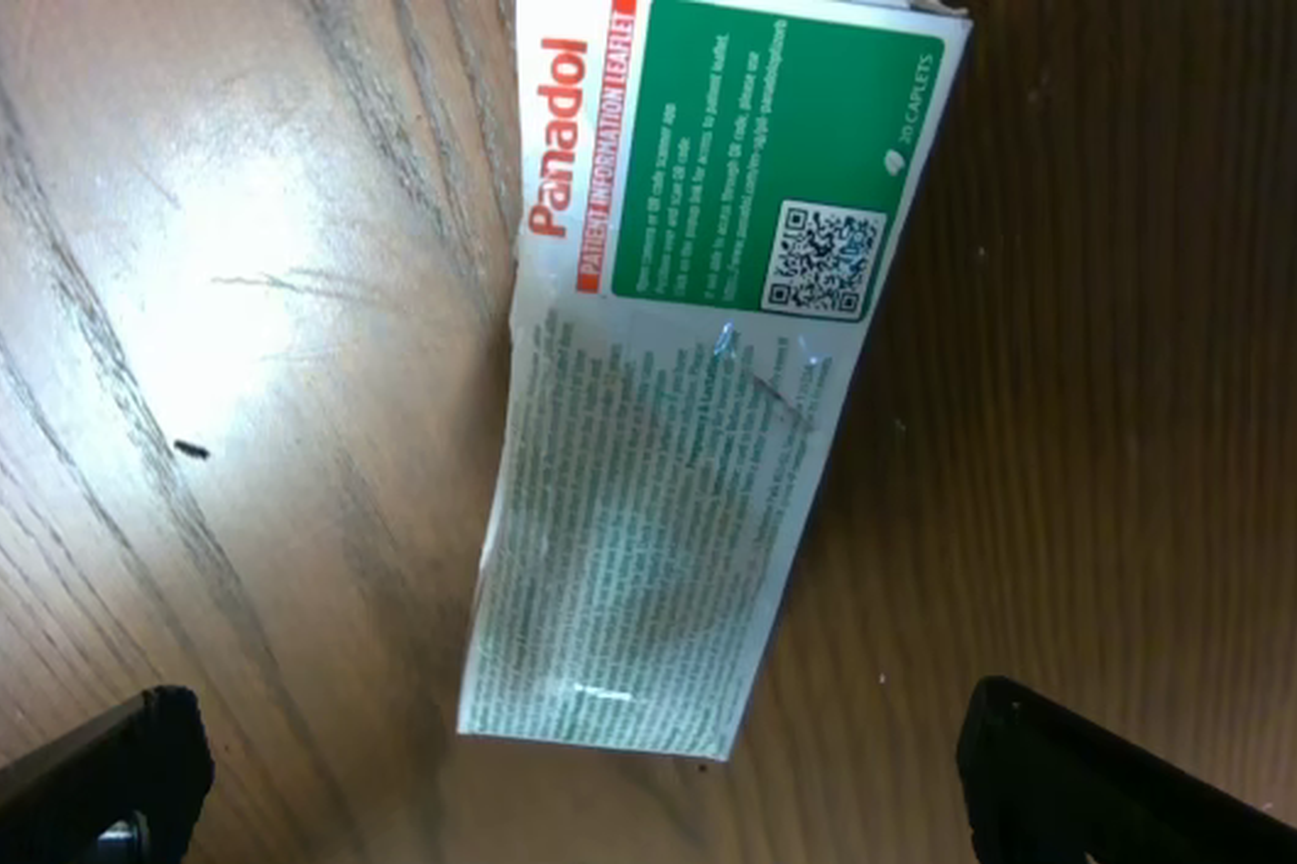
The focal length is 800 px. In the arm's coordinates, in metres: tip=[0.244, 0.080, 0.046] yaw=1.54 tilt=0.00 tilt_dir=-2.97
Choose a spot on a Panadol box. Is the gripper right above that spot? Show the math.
Panadol box: pixel (693, 392)
Going straight down, the gripper lands at: (559, 582)
Error right in the image ~ 0.018 m
Error up in the image ~ 0.032 m
Image right, in the arm's axes = (cos(yaw), sin(yaw)) = (cos(1.54), sin(1.54)) = (0.031, 1.000)
Image up, in the arm's axes = (-sin(yaw), cos(yaw)) = (-1.000, 0.031)
Move = error right * image right + error up * image up = 0.018 * (0.031, 1.000) + 0.032 * (-1.000, 0.031) = (-0.031, 0.019) m
Goal = tip + move = (0.244, 0.080) + (-0.031, 0.019) = (0.213, 0.099) m
Distance to move = sqrt((-0.031)**2 + 0.019**2) = 0.036 m
Lined up (within 0.02 m)? 0.036 >= 0.02, so no
